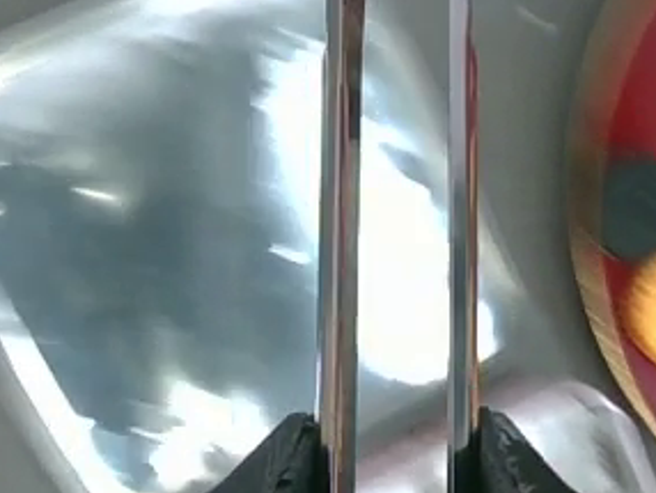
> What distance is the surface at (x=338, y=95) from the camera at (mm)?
Approx. 358 mm
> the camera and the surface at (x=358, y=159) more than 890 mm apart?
No
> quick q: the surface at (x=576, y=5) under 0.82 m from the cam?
Yes
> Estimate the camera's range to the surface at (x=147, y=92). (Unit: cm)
Approx. 34.7 cm
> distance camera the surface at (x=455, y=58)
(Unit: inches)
Approx. 14.6 in
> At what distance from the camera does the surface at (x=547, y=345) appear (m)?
Approx. 0.370 m
